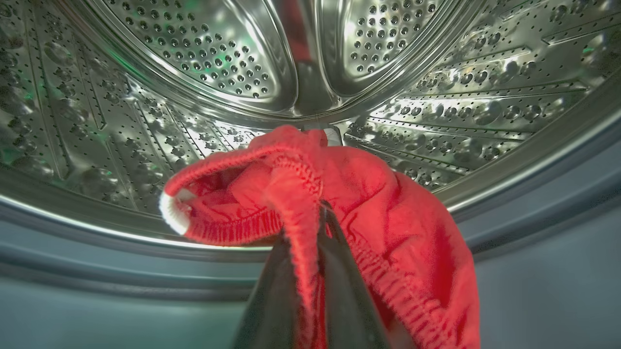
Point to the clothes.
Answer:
[387, 218]

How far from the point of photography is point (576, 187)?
17.6 centimetres
